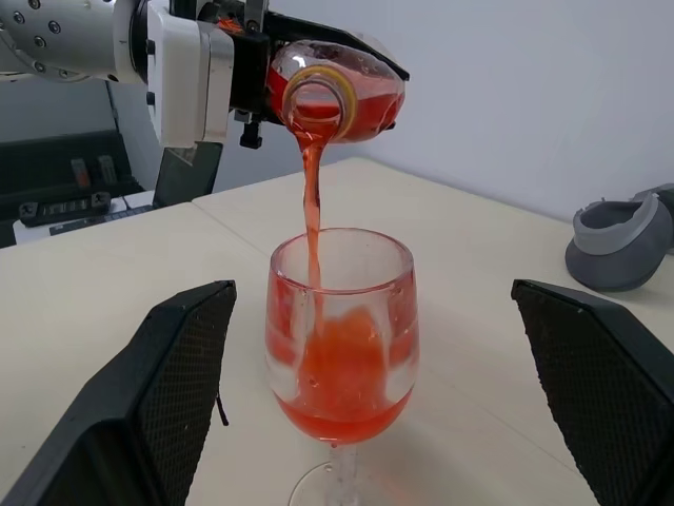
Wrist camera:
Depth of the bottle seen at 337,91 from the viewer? Around 16.3 cm.
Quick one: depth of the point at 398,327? It's 18.0 cm away.
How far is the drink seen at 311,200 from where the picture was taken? The camera is 18.7 cm from the drink seen at 311,200.
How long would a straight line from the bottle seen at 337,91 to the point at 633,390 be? About 13.9 cm.
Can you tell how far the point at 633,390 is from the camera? 6.2 cm.
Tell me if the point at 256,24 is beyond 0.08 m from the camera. Yes
